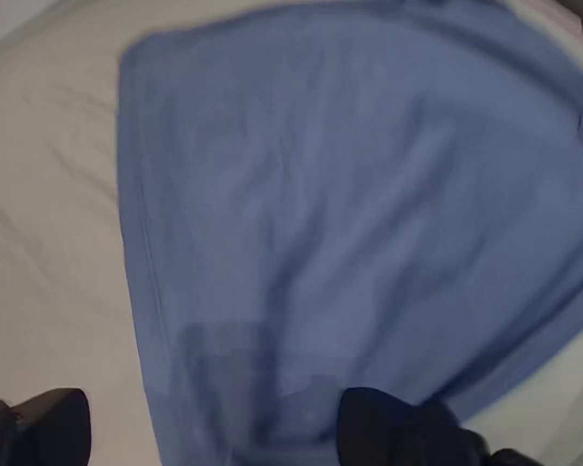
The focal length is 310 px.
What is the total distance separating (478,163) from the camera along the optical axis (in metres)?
0.211

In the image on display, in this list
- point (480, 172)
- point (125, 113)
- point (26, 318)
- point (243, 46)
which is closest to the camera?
point (26, 318)

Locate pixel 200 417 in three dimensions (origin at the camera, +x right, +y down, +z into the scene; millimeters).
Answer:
(-42, 94, 132)

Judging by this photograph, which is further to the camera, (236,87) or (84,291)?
(236,87)

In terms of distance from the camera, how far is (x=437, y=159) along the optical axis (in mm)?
211

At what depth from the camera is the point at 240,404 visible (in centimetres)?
13.6

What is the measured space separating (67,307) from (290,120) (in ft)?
0.699

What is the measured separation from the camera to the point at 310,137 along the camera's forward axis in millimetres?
221

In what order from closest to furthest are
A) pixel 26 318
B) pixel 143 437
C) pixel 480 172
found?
pixel 143 437
pixel 26 318
pixel 480 172

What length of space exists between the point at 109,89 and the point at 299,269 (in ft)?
0.967

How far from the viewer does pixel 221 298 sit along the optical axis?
16.3cm

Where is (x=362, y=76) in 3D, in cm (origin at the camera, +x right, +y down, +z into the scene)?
(7.1, -14.2, 26.0)

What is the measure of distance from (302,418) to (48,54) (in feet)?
2.274

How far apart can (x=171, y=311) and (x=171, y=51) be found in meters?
0.313

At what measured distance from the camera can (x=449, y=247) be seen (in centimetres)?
17.8

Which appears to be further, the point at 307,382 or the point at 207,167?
the point at 207,167

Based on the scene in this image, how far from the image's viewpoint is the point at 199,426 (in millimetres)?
130

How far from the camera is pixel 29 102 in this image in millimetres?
303

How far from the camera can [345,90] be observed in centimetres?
24.9

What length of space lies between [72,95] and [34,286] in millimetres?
262

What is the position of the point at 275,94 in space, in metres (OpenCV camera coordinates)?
(-0.009, -0.119, 0.249)

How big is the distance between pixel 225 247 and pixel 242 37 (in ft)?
0.883

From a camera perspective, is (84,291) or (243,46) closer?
(84,291)
